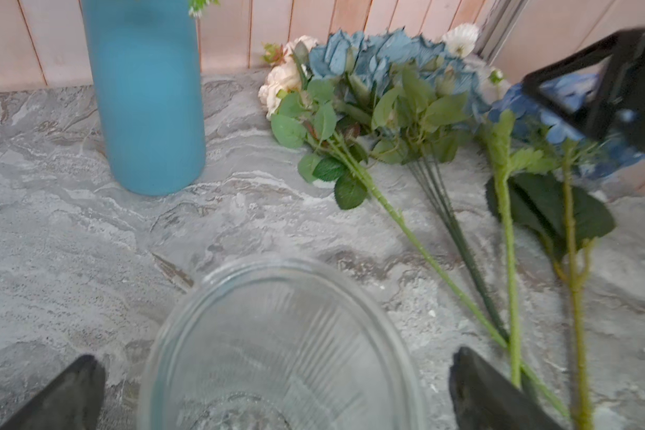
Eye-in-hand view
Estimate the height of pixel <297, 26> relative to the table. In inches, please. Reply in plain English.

Pixel <297, 26> is 1.6 inches above the table.

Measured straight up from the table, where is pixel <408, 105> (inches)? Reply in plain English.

Pixel <408, 105> is 2.5 inches above the table.

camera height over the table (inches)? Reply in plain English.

The camera is 11.4 inches above the table.

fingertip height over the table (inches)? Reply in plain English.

To bring its tips level with the table, the hand must descend 7.4 inches.

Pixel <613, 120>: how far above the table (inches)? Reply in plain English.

Measured up from the table, pixel <613, 120> is at 6.8 inches.

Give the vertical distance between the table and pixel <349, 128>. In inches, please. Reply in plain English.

Relative to the table, the height of pixel <349, 128> is 1.2 inches.

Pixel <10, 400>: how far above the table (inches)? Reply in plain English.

Measured up from the table, pixel <10, 400> is at 0.0 inches.

